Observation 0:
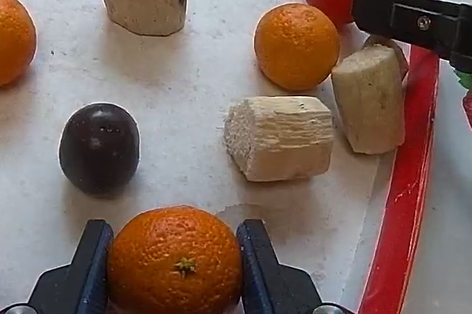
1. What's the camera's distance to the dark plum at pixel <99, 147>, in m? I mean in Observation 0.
~0.12 m.
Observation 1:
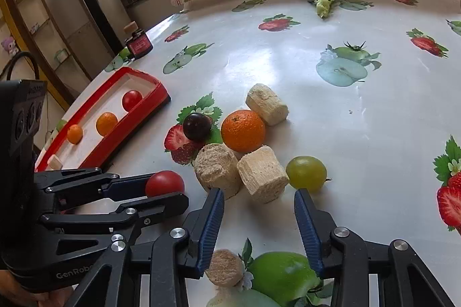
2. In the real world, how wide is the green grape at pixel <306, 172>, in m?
~0.03 m.
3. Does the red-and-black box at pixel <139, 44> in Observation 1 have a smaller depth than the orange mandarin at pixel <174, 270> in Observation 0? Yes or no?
No.
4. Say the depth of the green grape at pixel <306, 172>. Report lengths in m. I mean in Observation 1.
~0.13 m.
